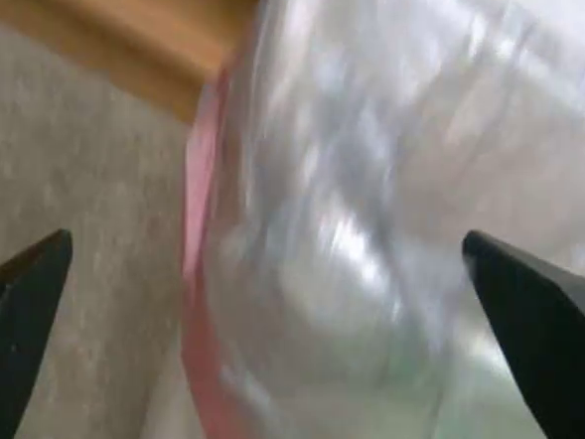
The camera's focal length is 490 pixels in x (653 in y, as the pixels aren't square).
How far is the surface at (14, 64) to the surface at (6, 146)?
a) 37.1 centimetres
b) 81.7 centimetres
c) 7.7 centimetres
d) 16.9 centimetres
c) 7.7 centimetres

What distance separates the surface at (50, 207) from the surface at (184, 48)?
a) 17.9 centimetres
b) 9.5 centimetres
a) 17.9 centimetres

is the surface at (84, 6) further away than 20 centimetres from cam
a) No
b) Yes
b) Yes

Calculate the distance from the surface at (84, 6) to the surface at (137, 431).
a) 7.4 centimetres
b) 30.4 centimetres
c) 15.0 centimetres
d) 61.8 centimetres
b) 30.4 centimetres

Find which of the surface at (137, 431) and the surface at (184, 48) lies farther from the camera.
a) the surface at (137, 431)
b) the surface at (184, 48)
b) the surface at (184, 48)

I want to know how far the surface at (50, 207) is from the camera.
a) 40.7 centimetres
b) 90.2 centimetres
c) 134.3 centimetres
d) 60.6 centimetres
a) 40.7 centimetres

